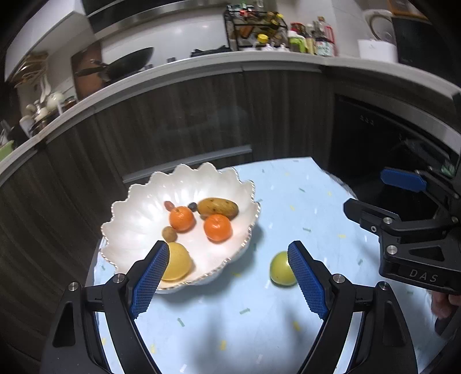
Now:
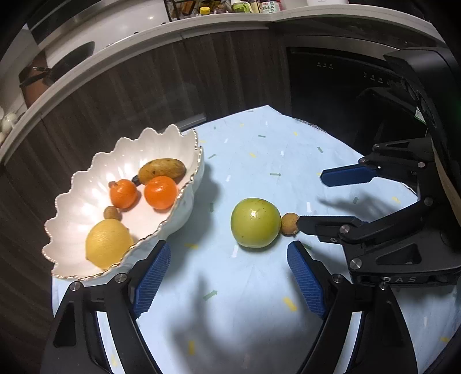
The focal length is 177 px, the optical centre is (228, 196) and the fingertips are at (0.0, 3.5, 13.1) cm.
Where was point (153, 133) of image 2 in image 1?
[212, 170]
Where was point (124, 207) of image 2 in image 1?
[180, 230]
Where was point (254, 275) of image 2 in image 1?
[277, 303]
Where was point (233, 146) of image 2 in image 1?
[277, 194]
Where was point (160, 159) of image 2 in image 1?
[219, 198]
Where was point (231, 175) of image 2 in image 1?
[273, 222]
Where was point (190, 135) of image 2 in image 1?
[248, 184]
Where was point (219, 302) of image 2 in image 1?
[249, 317]
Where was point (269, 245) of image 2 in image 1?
[292, 284]
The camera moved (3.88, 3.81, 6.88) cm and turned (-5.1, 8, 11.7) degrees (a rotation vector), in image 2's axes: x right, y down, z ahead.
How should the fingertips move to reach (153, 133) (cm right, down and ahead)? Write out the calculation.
Same point in image 1: (212, 170)
Lens distortion: too large to triangulate
Depth by eye ≈ 28.8 cm
Right of the camera ≈ -13.6 cm
Down from the camera ≈ -11.4 cm
From the fingertips = (right, down, depth) - fingertips = (-13.6, -11.4, 28.8) - (0.0, 3.5, 13.1) = (-13.6, -14.9, 15.7) cm
Between the fingers? no
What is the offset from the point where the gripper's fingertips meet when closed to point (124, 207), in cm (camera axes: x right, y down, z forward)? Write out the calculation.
Same point in image 1: (180, 230)
Lens distortion: too large to triangulate
Depth by eye ≈ 23.2 cm
Right of the camera ≈ -15.6 cm
Down from the camera ≈ 1.7 cm
From the fingertips = (right, down, depth) - fingertips = (-15.6, 1.7, 23.2) - (0.0, 3.5, 13.1) = (-15.6, -1.8, 10.1) cm
Between the fingers? no
